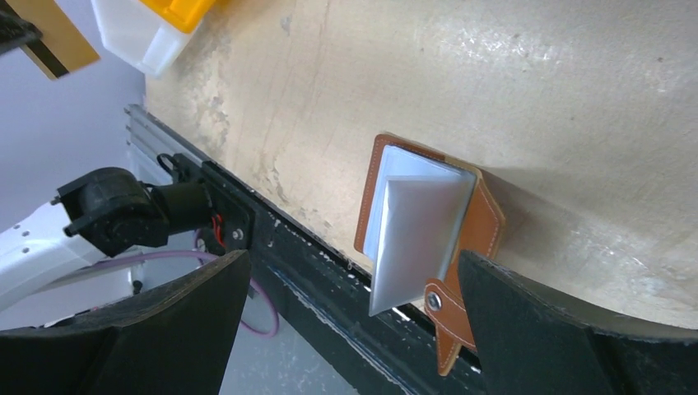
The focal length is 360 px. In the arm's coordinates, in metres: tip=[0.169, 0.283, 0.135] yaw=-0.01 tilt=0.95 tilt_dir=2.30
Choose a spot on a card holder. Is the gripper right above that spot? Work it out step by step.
Card holder: pixel (483, 220)
Going straight down, the gripper lands at: (470, 222)
Error right in the picture ≈ 0.010 m
Error up in the picture ≈ 0.004 m
Picture right, in the arm's axes = (cos(yaw), sin(yaw)) = (cos(-0.01), sin(-0.01)) = (1.000, -0.010)
Picture up, in the arm's axes = (-sin(yaw), cos(yaw)) = (0.010, 1.000)
Move = error right × picture right + error up × picture up = 0.010 × (1.000, -0.010) + 0.004 × (0.010, 1.000) = (0.010, 0.004) m
New position = tip + move = (0.169, 0.283) + (0.010, 0.004) = (0.179, 0.287) m
Distance to move = √(0.010² + 0.004²) = 0.011 m
Lined up (within 0.02 m)? 0.011 < 0.02, so yes
